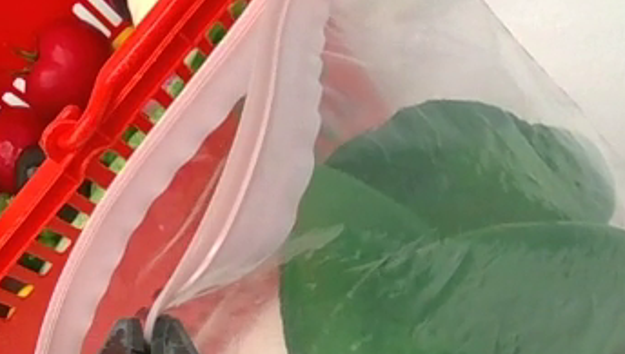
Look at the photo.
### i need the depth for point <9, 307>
Roughly 0.375m

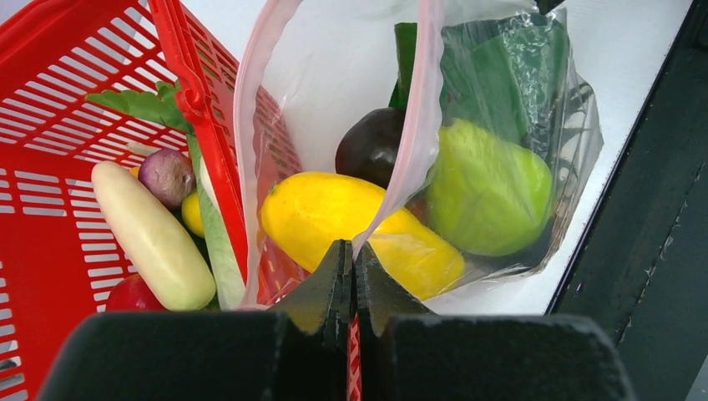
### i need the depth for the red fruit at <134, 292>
Roughly 0.401m

